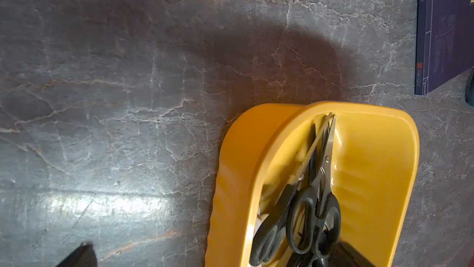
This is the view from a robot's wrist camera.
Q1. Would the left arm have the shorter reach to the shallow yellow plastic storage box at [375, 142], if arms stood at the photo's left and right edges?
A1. No

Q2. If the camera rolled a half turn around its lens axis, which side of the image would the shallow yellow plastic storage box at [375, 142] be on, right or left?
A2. Left

